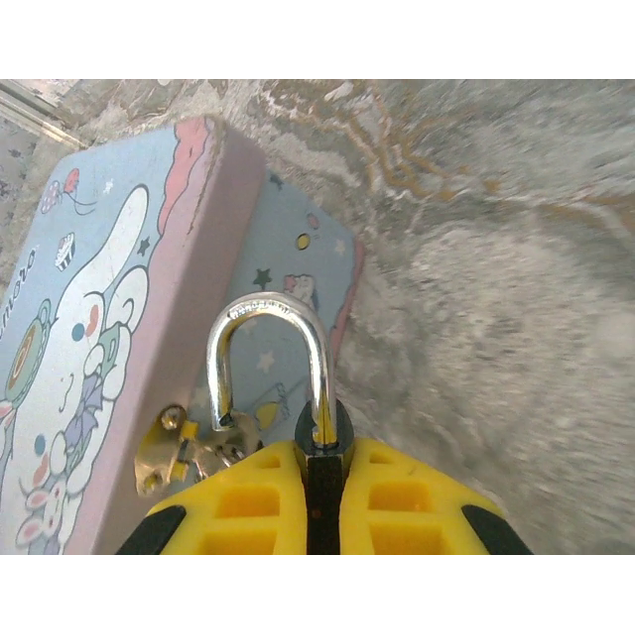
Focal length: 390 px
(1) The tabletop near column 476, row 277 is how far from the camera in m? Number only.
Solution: 0.125
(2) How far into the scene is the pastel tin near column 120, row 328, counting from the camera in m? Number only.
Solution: 0.102
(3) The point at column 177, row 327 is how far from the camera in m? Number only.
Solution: 0.094
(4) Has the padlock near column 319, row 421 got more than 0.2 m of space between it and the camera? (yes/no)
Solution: No
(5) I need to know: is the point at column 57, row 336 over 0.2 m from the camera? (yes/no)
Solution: No
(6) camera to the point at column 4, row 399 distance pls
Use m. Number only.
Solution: 0.137
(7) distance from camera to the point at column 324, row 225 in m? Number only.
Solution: 0.136
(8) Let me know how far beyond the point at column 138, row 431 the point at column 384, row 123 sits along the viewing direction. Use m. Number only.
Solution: 0.075
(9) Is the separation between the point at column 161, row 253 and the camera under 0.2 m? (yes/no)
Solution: Yes
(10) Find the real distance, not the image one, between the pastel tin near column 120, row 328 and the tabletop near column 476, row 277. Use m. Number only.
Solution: 0.107
